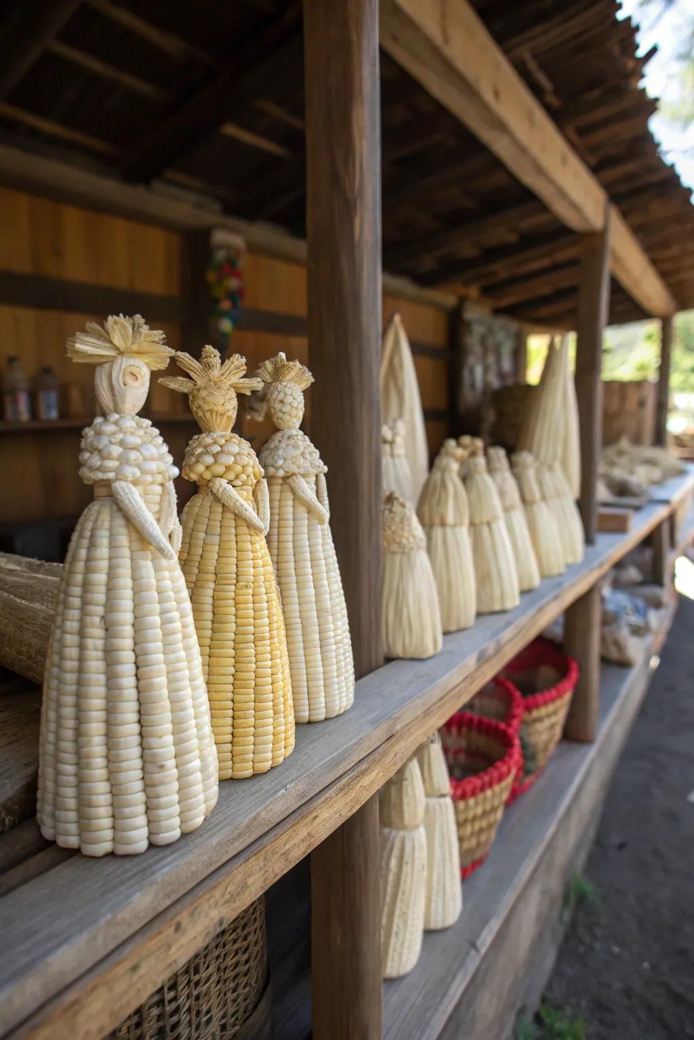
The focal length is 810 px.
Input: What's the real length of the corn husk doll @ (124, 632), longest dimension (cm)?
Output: It's 26.4 centimetres long.
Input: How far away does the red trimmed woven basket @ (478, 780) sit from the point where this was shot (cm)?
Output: Looks like 90.9 centimetres.
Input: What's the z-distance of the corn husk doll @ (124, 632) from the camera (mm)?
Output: I'd estimate 395 millimetres.
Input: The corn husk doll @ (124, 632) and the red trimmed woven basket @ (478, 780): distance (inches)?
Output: Roughly 24.5 inches.
